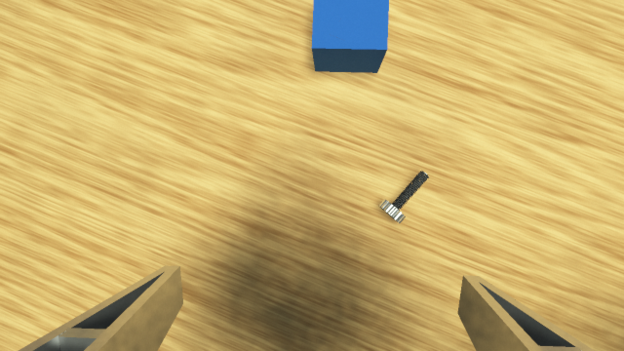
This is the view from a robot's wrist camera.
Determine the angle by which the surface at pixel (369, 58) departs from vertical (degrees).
About 0°.
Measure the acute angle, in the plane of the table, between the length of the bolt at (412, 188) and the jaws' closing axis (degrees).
About 50°.
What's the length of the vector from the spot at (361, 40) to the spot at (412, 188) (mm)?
About 103mm.
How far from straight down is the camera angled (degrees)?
About 3°.
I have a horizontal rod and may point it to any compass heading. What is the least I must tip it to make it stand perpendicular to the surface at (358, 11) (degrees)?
About 90°.
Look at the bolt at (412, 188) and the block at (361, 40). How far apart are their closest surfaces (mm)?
About 77mm.
